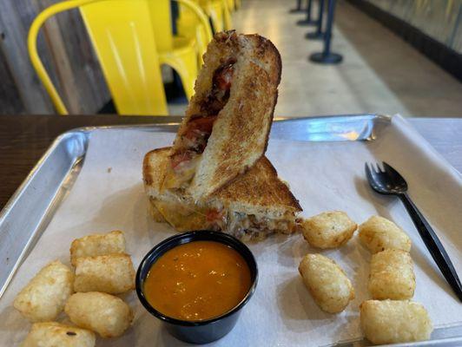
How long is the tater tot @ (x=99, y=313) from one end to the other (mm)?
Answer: 35 mm.
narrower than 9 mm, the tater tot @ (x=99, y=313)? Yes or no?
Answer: No.
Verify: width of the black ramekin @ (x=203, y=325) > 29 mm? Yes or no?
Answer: Yes.
